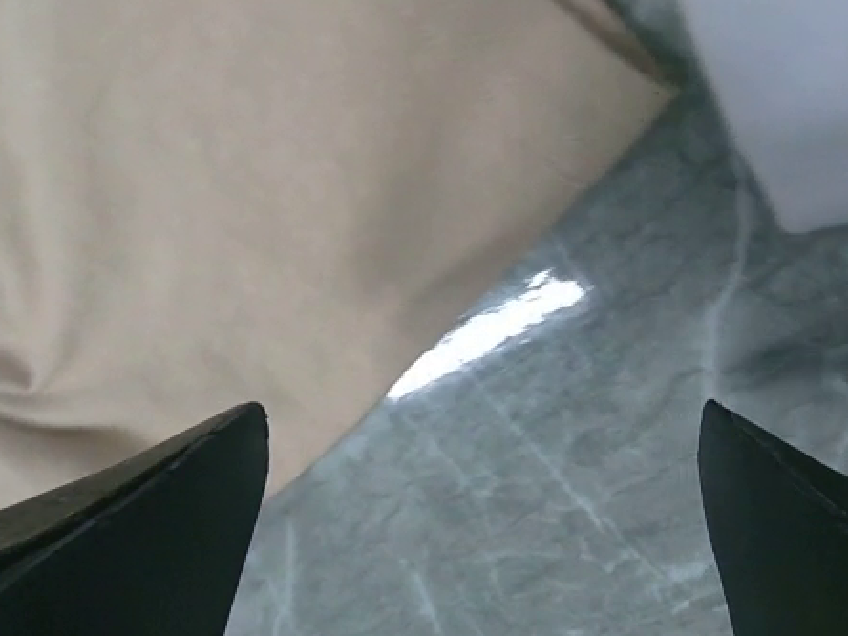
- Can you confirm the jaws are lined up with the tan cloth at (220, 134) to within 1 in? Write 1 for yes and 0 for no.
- 0
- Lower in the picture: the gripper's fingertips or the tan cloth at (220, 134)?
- The gripper's fingertips
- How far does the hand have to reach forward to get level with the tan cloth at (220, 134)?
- Around 58 mm
